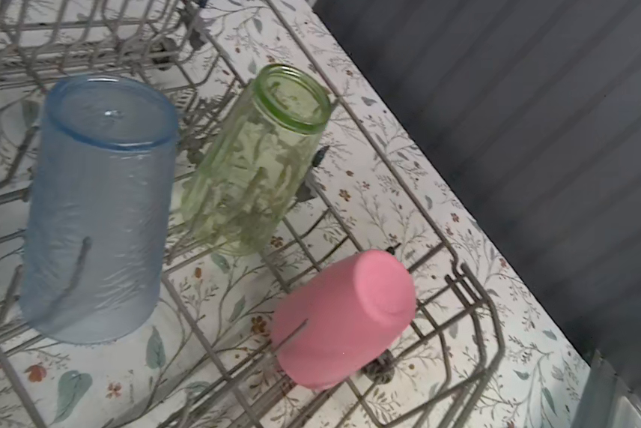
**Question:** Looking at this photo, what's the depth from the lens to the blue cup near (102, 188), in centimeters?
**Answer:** 26.2 cm

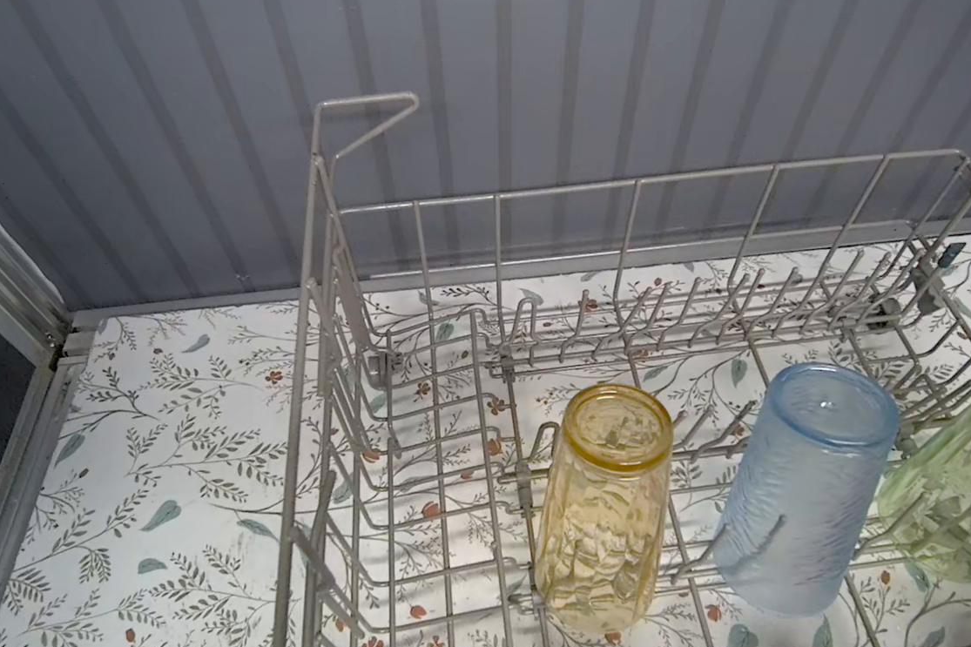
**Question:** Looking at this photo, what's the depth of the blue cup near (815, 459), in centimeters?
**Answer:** 31.2 cm

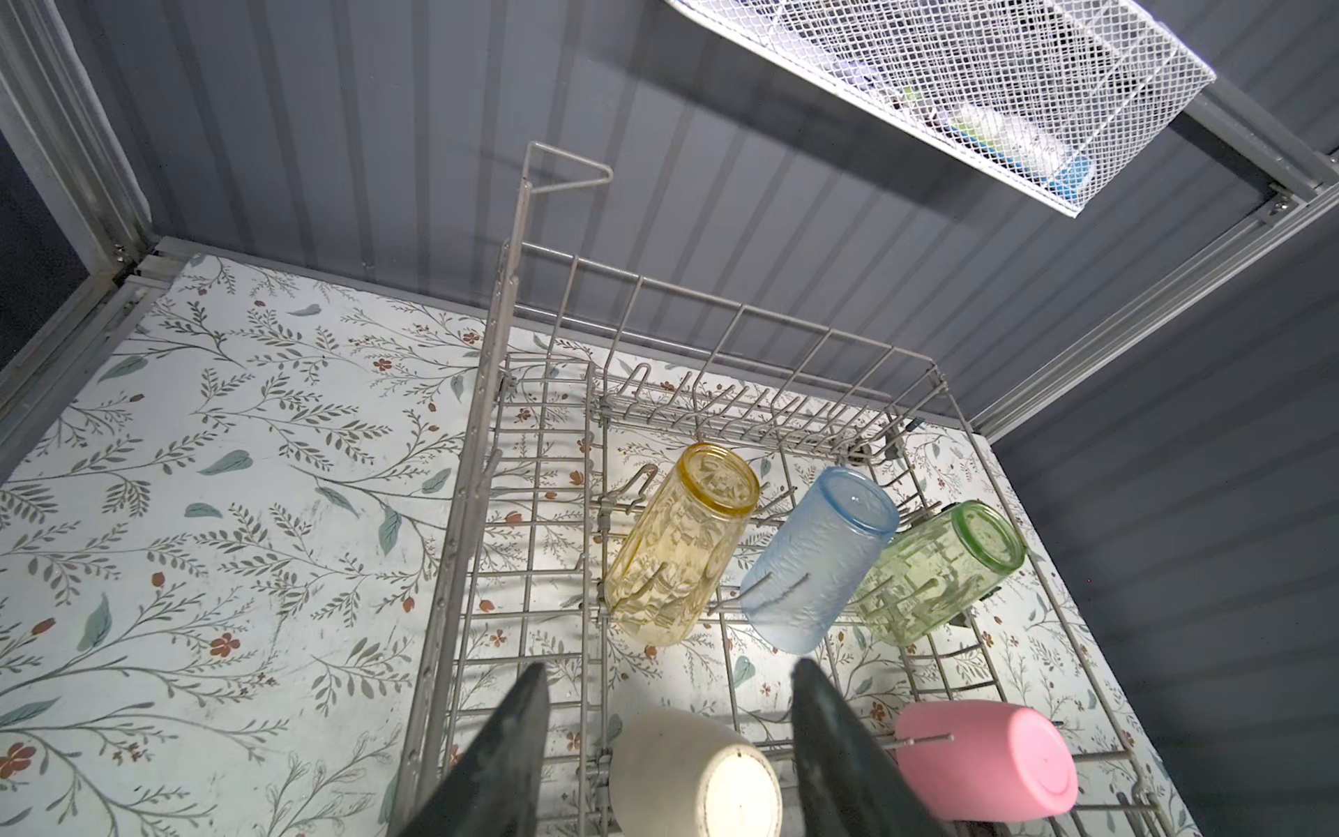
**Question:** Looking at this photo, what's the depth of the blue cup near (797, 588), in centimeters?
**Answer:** 37.2 cm

